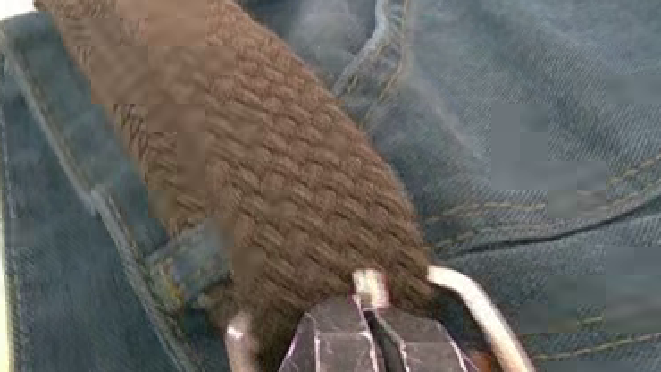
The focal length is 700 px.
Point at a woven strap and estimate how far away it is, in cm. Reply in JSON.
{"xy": [234, 135], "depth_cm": 11.9}
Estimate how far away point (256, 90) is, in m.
0.125
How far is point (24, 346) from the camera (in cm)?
14.1
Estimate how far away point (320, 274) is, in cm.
10.5
